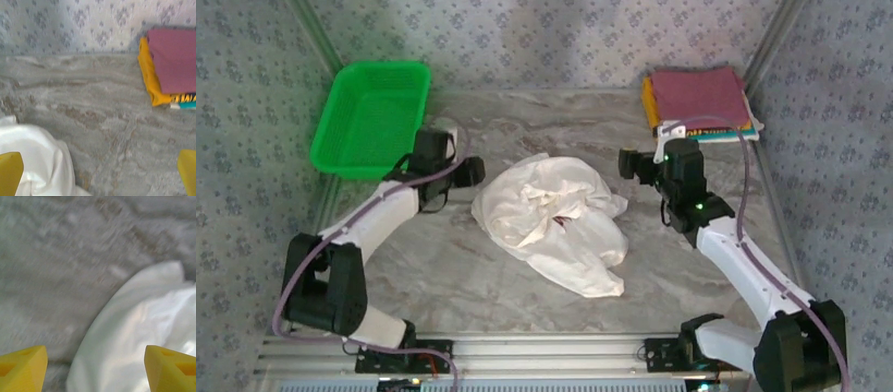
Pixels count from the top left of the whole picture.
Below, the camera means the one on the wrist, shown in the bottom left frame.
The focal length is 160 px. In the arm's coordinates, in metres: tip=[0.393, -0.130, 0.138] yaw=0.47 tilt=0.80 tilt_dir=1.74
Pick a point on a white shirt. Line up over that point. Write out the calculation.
White shirt: pixel (153, 314)
Spot straight below the gripper: (69, 349)
Offset right in the image: about 0.100 m
Offset up in the image: about 0.041 m
Image right, in the arm's axes = (cos(yaw), sin(yaw)) = (cos(0.47), sin(0.47)) = (0.892, 0.453)
Image up, in the arm's axes = (-sin(yaw), cos(yaw)) = (-0.453, 0.892)
Move = offset right * image right + offset up * image up = 0.100 * (0.892, 0.453) + 0.041 * (-0.453, 0.892) = (0.071, 0.082) m
Goal = tip + move = (0.393, -0.130) + (0.071, 0.082) = (0.464, -0.048) m
Distance to move = sqrt(0.071^2 + 0.082^2) = 0.108 m
Already lined up (within 0.02 m)? 0.108 >= 0.02, so no
